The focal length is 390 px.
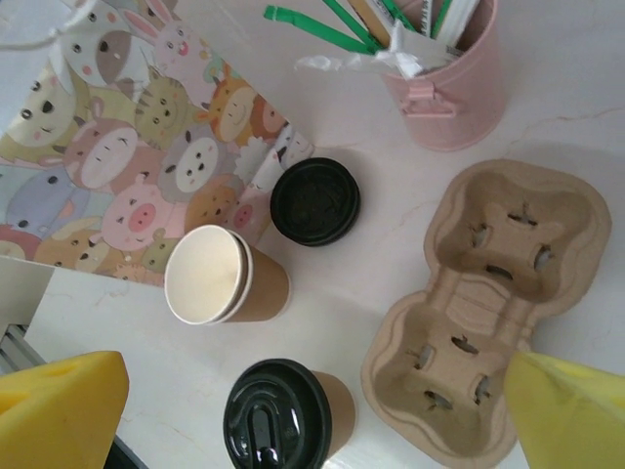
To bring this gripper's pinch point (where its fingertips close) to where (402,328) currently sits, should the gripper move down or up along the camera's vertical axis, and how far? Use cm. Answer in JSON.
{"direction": "down", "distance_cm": 3.6}

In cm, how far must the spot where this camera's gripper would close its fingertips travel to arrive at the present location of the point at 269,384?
19.3

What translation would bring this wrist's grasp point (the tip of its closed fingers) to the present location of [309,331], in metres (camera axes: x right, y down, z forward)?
(-0.003, 0.063, 0.289)

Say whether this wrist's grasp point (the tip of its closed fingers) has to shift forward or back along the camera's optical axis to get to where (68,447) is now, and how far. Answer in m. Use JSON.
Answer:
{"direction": "back", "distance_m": 0.019}

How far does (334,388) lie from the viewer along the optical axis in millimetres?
314

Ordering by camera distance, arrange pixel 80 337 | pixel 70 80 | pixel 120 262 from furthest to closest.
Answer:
pixel 80 337, pixel 120 262, pixel 70 80

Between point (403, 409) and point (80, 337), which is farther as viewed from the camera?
point (80, 337)

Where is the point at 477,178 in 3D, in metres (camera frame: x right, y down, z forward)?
(0.126, -0.042, 0.289)

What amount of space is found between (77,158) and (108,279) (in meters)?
0.363

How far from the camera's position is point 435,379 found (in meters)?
0.301

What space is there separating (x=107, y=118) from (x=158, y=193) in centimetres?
7.5

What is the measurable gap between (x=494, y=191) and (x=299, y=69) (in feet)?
1.019

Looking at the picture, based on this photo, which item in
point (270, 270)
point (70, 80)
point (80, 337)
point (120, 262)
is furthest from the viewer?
point (80, 337)

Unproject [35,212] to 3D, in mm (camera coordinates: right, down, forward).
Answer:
(-180, -14, 249)

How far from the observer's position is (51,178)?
0.801ft

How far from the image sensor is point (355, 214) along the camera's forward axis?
1.221 feet

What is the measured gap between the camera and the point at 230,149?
35.0 cm

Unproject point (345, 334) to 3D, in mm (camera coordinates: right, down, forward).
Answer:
(33, 95, 363)

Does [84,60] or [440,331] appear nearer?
[84,60]

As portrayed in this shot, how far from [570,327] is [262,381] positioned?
0.753 ft

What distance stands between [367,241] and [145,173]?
209 mm

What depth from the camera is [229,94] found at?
1.061 feet

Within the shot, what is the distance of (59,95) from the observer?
0.225 metres

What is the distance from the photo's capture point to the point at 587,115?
31.5 centimetres

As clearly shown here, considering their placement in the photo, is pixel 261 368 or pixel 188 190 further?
pixel 188 190

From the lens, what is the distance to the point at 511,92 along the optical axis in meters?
0.352

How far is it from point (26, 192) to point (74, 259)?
6.8 cm
